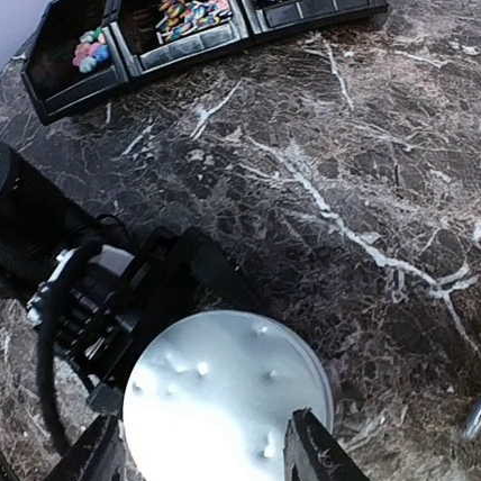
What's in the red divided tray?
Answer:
The tray is black; it holds small colorful items.
on the wrist cam picture how far up or down is the black tray near (80, 90) from where the fingers aim
In inches, please. Answer in a sentence.
Answer:
Looking through the wrist camera, the vertical separation between the gripper's forward line and the black tray near (80, 90) is 2.5 inches up.
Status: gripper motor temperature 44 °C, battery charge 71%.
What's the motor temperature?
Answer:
The gripper motor temperature is 44 °C.
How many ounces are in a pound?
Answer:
There are 16 ounces in a pound.
What's the lateral misalignment of the black tray near (80, 90) relative to the jaws in inches? Answer in a sentence.
Answer:
For the fingers to line up with the black tray near (80, 90), the hand should shift 5.0 inches left.
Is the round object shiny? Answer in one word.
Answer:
Yes
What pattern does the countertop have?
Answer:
It has a dark marbled pattern with pale veins running through it.
What is the depth gap between the gripper fingertips and the black tray near (80, 90), along the approach direction only in inches? Answer in a sentence.
Answer:
The forward offset of the black tray near (80, 90) from the gripper's fingertips along the gripper's pointing direction is 12.9 inches.
